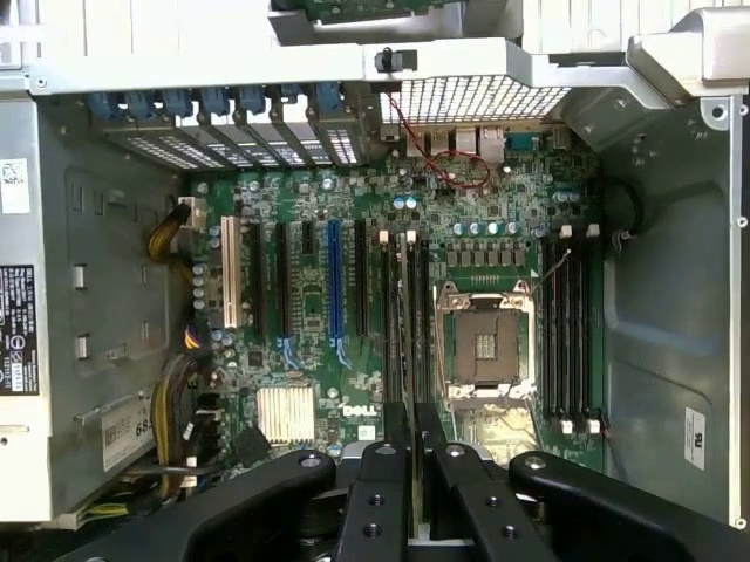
**Question:** Judging by the image, how wide do you think the finned silver heatsink at (284, 412) is? Give it in centimetres.
**Answer:** 4.4

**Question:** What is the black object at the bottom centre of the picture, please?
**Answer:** It is a robotic gripper.

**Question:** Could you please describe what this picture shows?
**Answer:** A black robotic gripper reaches over the inside of a computer case, where a green motherboard with slots, a processor socket and cables can be seen.

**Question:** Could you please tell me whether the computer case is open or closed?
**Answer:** It is open.

